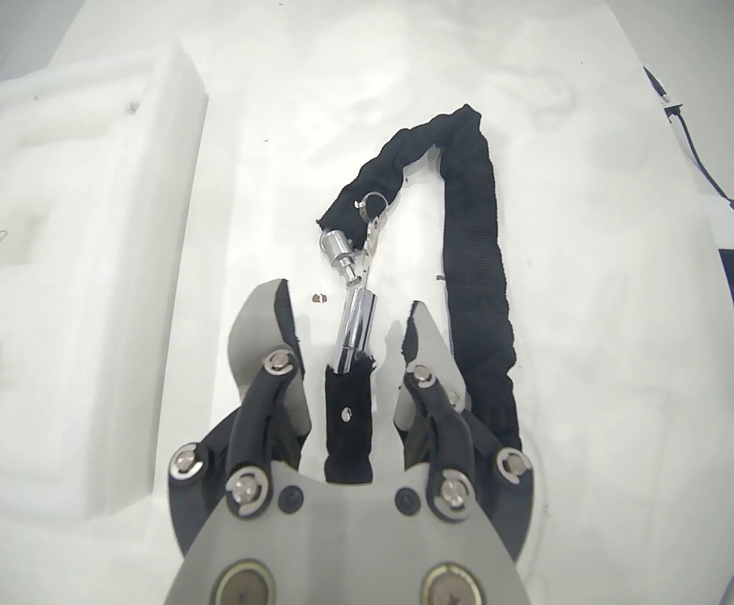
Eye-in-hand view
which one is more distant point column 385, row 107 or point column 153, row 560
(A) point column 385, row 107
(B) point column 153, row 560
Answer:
(A) point column 385, row 107
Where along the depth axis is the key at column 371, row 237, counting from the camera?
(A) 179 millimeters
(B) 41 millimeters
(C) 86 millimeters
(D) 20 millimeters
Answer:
(A) 179 millimeters
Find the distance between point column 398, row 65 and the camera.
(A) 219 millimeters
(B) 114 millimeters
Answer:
(A) 219 millimeters
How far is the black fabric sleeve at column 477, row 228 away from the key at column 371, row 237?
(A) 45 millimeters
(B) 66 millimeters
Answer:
(B) 66 millimeters
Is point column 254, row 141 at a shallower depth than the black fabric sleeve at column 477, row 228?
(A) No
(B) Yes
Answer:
(A) No
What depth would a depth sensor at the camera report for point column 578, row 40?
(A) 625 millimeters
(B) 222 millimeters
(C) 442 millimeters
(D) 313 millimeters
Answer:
(B) 222 millimeters
